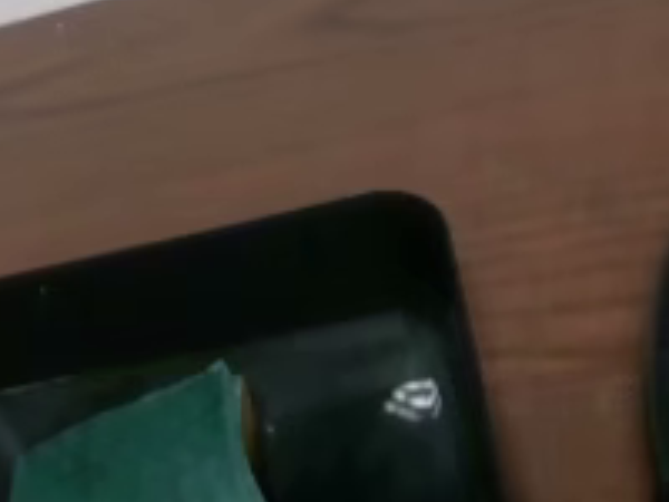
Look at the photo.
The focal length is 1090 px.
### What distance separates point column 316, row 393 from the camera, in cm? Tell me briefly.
The camera is separated from point column 316, row 393 by 33.6 centimeters.

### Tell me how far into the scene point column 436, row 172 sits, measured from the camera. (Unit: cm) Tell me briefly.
From the viewpoint of this photo, point column 436, row 172 is 40.8 centimeters away.

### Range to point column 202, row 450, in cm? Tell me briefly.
The estimated depth of point column 202, row 450 from the camera is 28.8 centimeters.

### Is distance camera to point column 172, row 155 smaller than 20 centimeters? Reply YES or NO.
NO

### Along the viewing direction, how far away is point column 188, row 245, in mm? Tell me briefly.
The estimated depth of point column 188, row 245 from the camera is 344 millimeters.

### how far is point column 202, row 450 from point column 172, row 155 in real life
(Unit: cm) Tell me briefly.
Going straight from point column 172, row 155 to point column 202, row 450 covers 20.1 centimeters.

